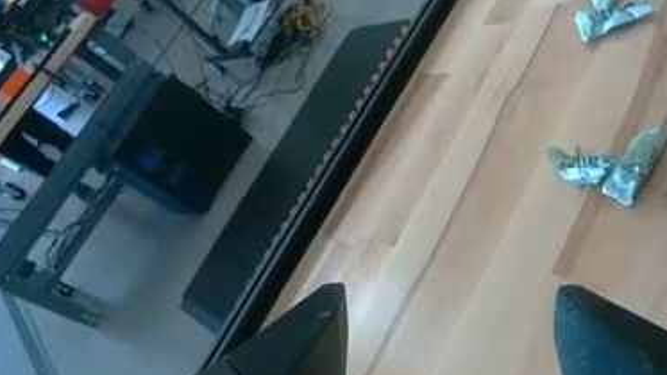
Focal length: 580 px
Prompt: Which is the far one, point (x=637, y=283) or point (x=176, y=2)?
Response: point (x=176, y=2)

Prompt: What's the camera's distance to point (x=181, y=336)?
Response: 2.34 metres

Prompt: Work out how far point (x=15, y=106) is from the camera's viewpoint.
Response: 2.55 metres

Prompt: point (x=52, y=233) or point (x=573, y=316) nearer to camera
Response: point (x=573, y=316)

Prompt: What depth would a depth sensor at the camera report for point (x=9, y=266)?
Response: 2.84 metres

